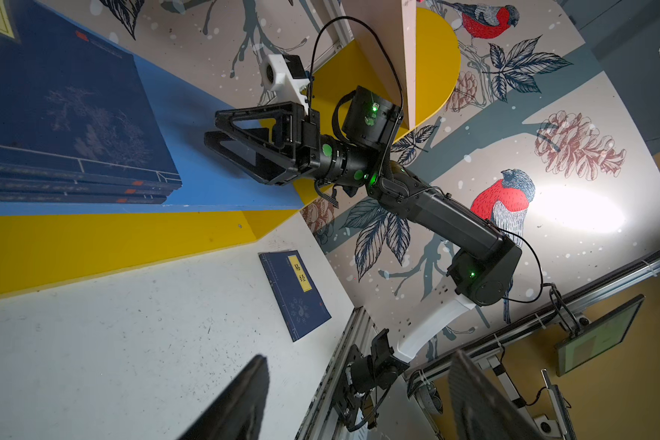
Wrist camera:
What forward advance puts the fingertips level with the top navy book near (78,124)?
12 centimeters
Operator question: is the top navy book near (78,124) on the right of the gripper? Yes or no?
no
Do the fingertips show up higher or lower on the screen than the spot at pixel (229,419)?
higher
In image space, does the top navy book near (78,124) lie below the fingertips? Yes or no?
no
